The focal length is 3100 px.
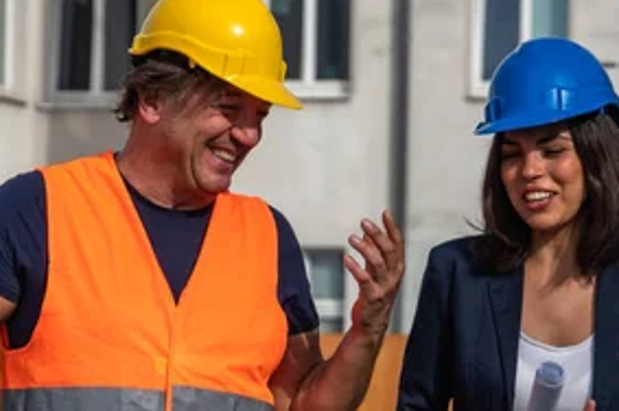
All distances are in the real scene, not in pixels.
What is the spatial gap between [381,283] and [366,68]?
89.1ft

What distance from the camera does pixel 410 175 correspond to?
3260cm

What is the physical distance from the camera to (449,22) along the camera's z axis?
32659 millimetres

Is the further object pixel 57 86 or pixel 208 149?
pixel 57 86

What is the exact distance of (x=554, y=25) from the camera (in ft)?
108

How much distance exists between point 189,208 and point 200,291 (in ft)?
0.70

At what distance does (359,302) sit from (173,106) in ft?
1.69

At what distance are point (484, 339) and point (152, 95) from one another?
794mm

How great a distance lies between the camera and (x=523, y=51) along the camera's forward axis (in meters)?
6.03

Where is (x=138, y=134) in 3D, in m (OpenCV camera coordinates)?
(-0.32, -0.13, 5.91)

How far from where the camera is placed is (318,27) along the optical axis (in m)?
33.6

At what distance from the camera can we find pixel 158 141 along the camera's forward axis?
5877 millimetres

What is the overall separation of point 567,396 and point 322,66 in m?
27.8

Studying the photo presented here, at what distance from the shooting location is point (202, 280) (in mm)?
5757

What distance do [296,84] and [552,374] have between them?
27.8 m

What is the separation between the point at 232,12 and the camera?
5.97 m

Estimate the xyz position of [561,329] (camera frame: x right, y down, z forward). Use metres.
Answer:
(0.48, 0.23, 5.86)

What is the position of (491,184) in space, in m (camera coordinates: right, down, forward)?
(0.35, -0.04, 5.95)

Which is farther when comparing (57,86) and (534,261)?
(57,86)

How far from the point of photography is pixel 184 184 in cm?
585

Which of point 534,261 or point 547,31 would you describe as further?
point 547,31
